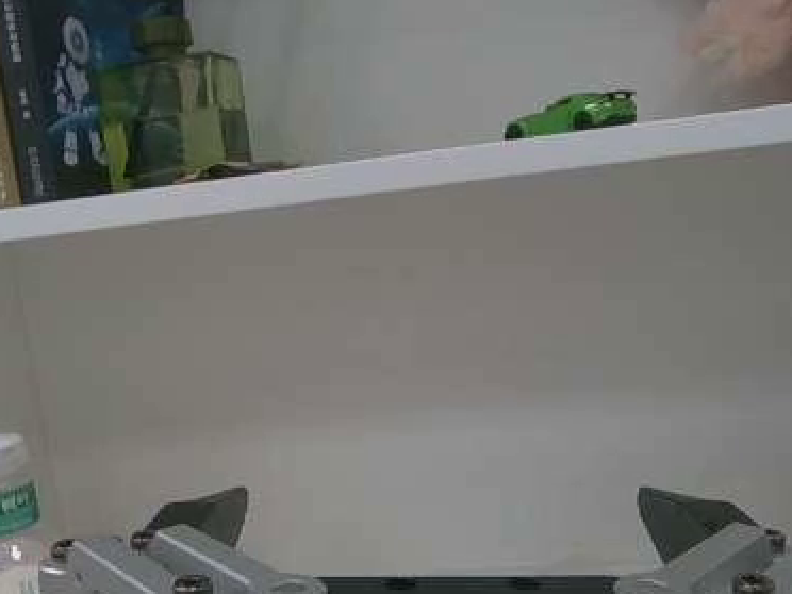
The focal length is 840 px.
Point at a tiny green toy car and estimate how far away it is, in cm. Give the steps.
Location: (614, 107)
Endpoints: (514, 122), (636, 104)
Apparent span = sqrt((636 - 514)**2 + (122 - 104)**2) = 123 px
Real span ~ 7.2 cm
Distance from the camera = focal length * real span / apparent span = 840 * 7.2 / 123 = 49.2 cm
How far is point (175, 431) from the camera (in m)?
0.733
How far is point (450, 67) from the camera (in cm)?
65.3
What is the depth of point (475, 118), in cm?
65.6
